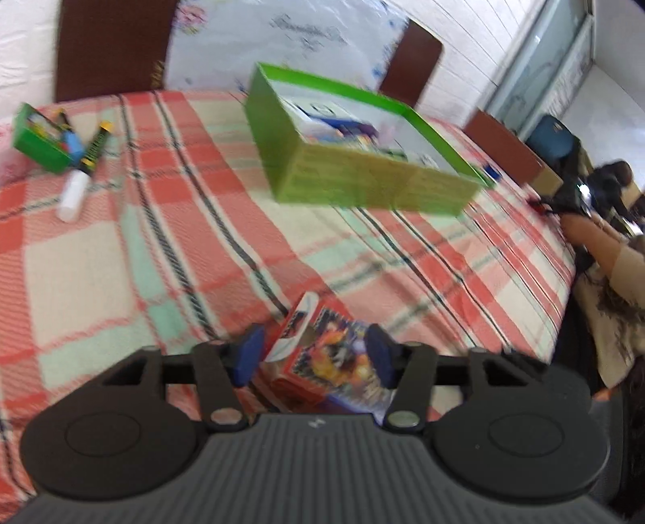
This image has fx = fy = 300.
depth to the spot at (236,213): 23.1cm.
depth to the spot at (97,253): 15.9cm.
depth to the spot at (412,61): 59.8cm.
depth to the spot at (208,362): 8.4cm.
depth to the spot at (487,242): 37.8cm.
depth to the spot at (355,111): 41.2cm.
